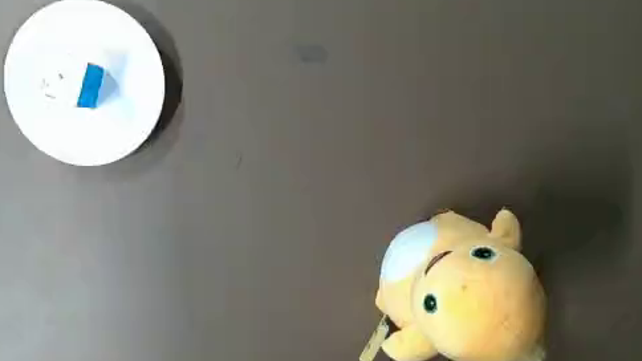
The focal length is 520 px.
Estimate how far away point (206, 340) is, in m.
0.643
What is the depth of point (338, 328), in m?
0.639
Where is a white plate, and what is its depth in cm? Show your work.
Pixel: (69, 33)
Opposite edges: (4, 82), (163, 82)
Apparent size = 163 - 4 = 159 px
Physical size ≈ 18.3 cm
Depth = focal length × physical size / apparent size = 520 × 18.3 / 159 = 59.8 cm
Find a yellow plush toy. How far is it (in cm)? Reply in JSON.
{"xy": [462, 297], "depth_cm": 41.6}
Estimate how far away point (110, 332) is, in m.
0.643
